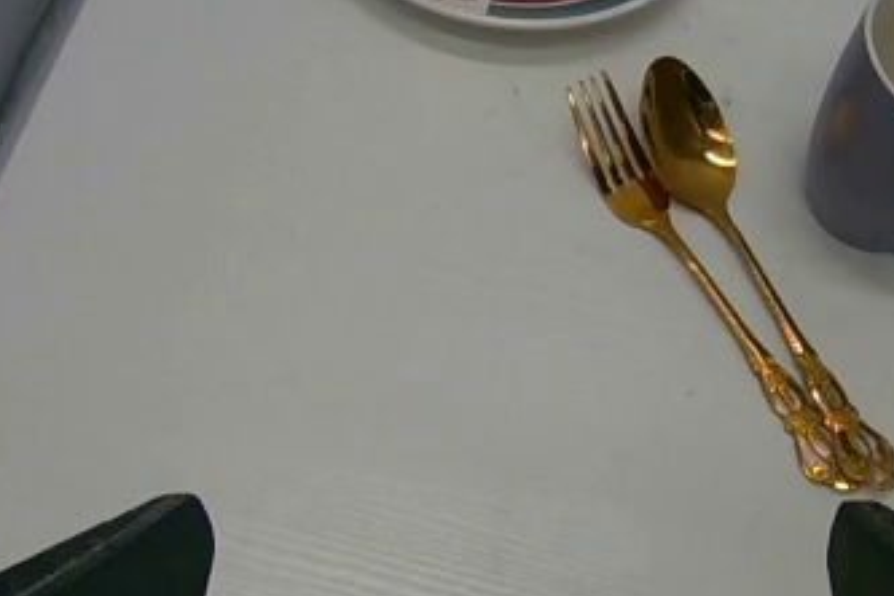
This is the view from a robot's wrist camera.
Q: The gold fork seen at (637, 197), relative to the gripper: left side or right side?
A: Right
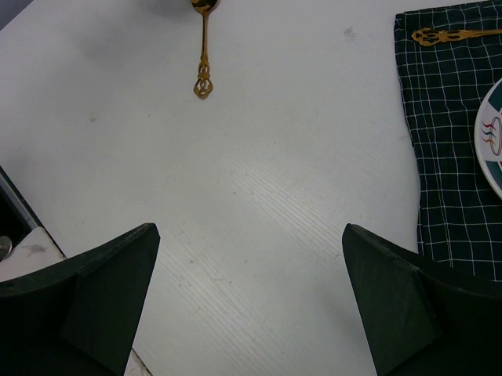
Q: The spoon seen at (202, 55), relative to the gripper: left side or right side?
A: Left
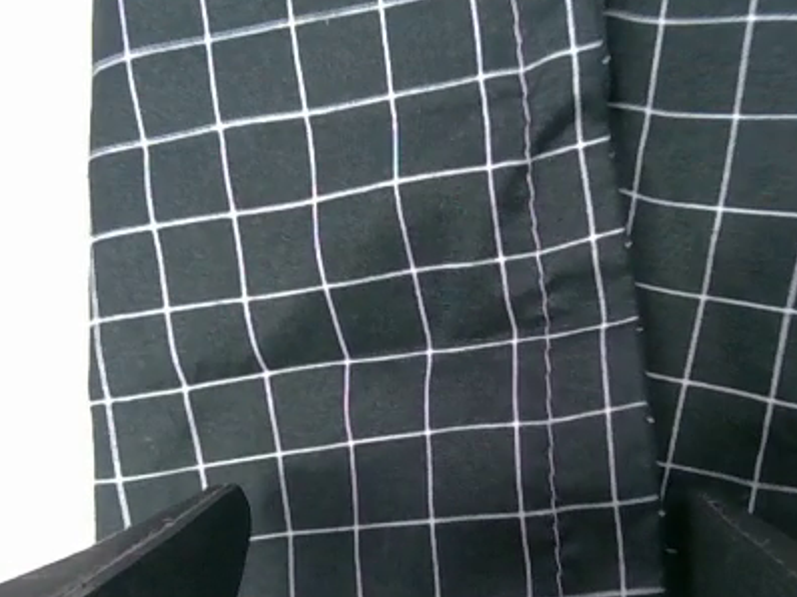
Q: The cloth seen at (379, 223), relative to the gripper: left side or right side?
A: Left
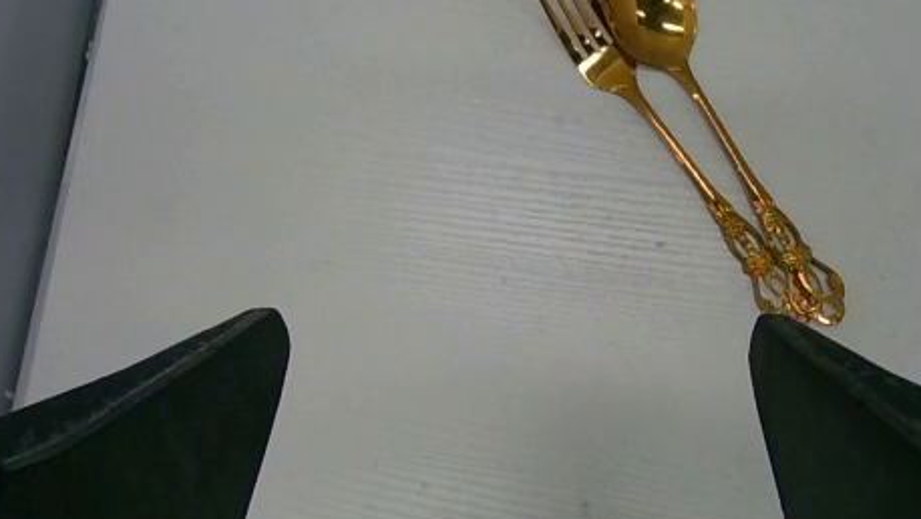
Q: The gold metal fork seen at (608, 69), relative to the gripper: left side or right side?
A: Right
